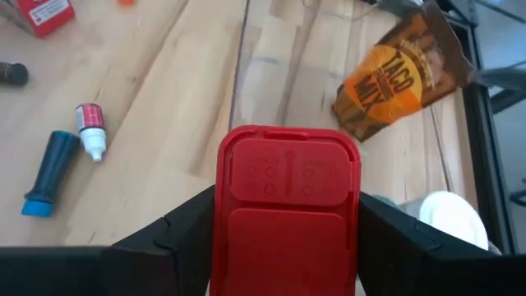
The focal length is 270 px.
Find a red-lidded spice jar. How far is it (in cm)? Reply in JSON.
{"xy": [286, 215], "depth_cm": 8.5}
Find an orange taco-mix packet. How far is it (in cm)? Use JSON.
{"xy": [403, 74], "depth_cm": 22.5}
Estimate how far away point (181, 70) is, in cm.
27.6
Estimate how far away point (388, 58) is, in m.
0.233
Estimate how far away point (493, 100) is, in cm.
38.0
